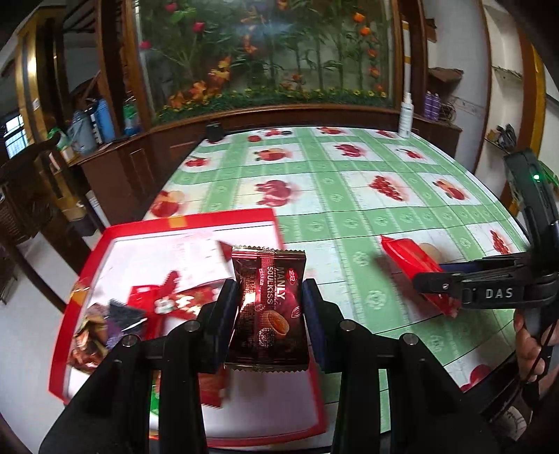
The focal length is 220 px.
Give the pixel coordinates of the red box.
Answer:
[84, 279]

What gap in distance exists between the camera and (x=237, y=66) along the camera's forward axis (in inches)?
41.66

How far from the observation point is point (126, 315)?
14.3 cm

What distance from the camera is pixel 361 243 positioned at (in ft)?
0.862

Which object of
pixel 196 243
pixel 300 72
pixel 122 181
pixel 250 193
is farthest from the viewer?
pixel 122 181

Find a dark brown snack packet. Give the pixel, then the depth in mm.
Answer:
(267, 308), 105 mm

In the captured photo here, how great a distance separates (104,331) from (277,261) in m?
0.165

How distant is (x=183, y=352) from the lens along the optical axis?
0.200 feet

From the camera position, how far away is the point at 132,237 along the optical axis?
0.282 metres

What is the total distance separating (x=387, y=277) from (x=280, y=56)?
4.655 ft

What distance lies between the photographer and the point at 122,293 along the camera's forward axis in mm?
209

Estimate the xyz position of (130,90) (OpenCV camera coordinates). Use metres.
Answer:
(-1.037, -1.037, 1.107)

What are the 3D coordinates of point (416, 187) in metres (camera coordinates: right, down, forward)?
(0.304, -0.086, 0.363)

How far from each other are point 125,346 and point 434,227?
1.262 ft

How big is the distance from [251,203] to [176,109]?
128.5cm

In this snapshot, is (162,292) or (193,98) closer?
(162,292)

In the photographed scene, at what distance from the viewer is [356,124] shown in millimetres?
1251

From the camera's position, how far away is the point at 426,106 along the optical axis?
106.7cm

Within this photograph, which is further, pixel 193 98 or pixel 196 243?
pixel 193 98
